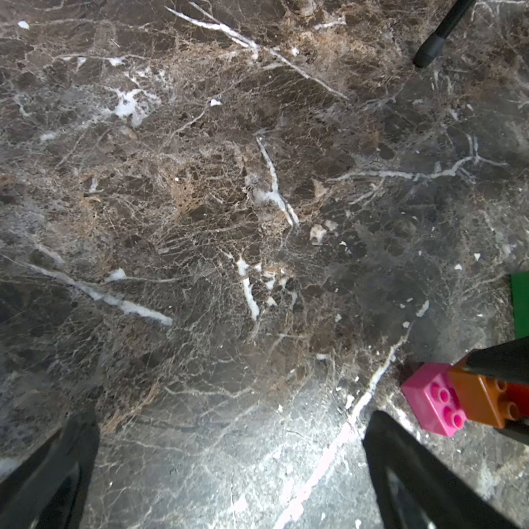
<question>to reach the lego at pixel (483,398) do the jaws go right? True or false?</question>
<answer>True</answer>
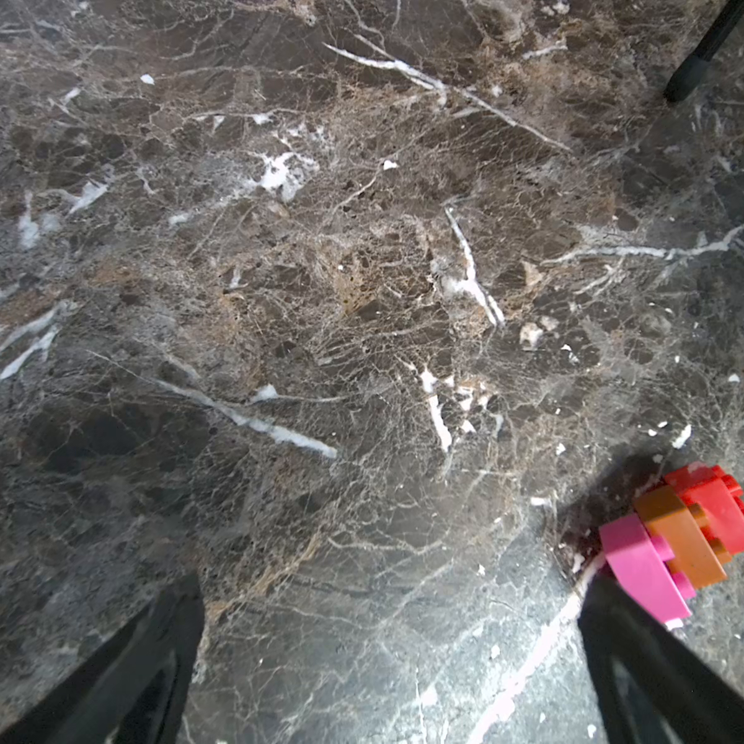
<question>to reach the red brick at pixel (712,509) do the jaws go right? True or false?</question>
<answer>True</answer>
